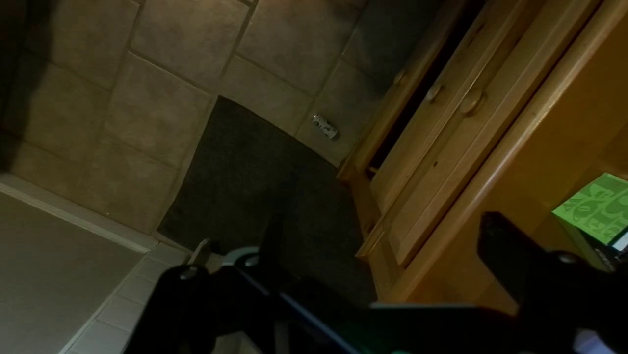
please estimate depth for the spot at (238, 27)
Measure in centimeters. 117.0
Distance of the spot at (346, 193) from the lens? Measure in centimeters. 134.7
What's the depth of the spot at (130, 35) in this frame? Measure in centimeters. 118.4
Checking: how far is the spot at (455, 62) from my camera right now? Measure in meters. 0.774
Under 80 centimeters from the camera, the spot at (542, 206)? Yes.
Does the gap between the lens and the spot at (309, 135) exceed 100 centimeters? Yes.
